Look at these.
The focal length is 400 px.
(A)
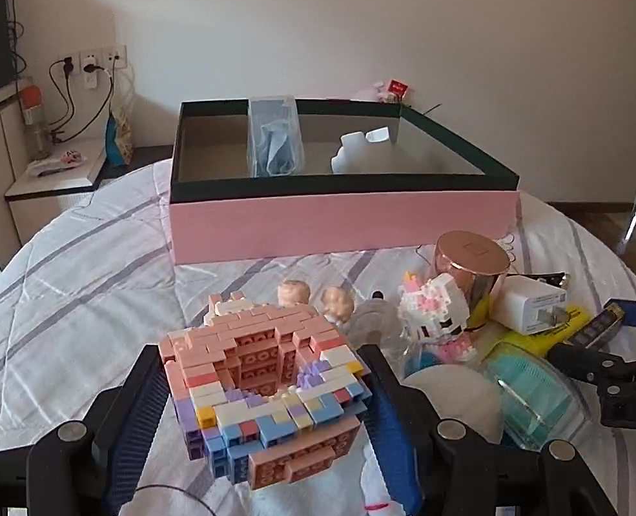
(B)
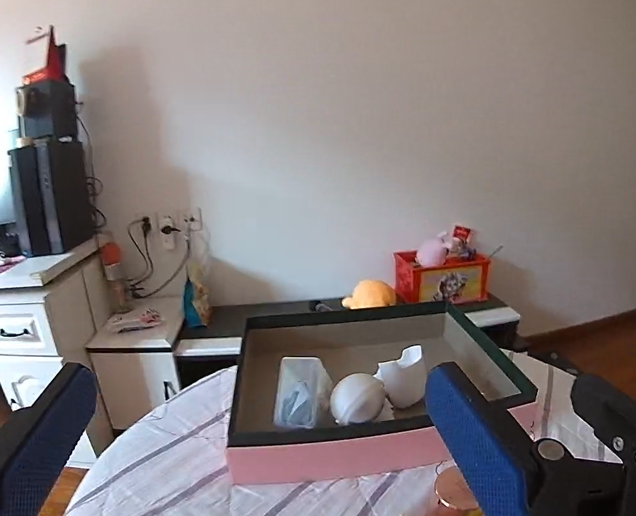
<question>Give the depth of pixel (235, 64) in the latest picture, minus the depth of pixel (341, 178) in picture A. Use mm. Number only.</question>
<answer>1042</answer>
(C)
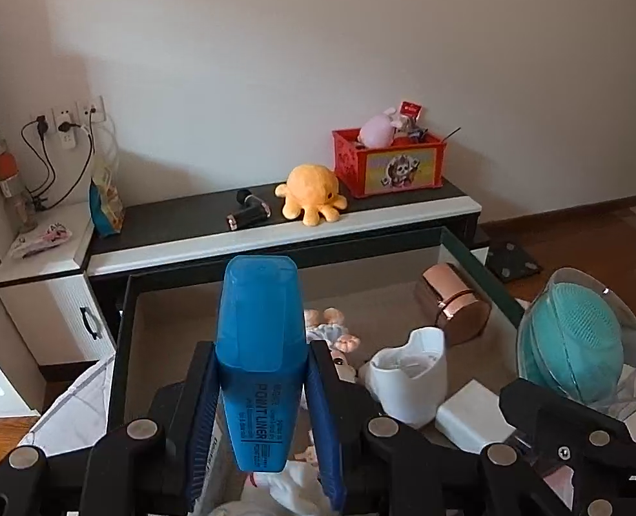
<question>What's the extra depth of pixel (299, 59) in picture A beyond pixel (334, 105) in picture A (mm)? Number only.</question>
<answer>855</answer>
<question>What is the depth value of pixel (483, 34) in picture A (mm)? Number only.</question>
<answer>1447</answer>
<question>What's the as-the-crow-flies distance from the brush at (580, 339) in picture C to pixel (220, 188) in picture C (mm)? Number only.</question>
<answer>1267</answer>
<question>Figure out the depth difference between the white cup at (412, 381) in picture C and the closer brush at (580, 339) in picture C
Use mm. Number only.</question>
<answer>100</answer>
